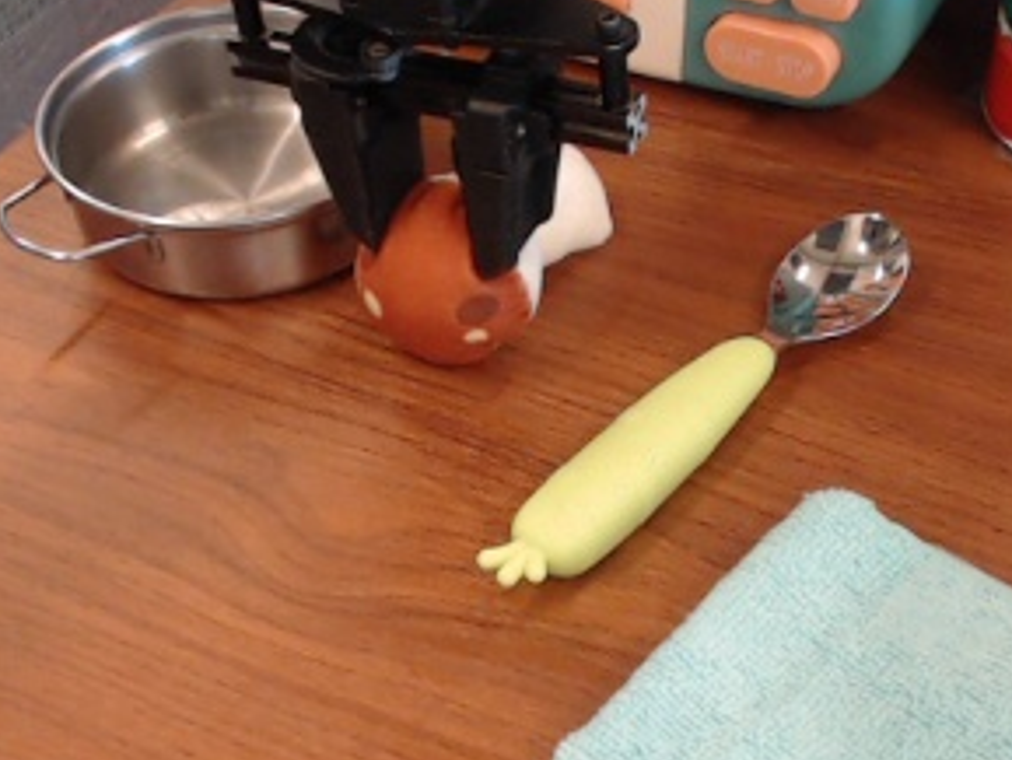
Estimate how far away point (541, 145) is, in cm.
47.2
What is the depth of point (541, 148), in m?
0.473
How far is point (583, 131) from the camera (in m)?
0.463
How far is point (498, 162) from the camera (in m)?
0.467
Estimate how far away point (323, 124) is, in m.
0.481
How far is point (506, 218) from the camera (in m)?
0.479
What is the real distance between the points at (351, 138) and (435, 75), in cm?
2.6
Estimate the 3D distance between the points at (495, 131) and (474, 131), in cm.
0.5
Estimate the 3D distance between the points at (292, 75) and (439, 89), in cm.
3.3
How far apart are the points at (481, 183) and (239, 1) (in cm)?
7.0
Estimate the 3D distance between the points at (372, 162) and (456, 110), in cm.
3.1
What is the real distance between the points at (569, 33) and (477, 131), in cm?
3.0
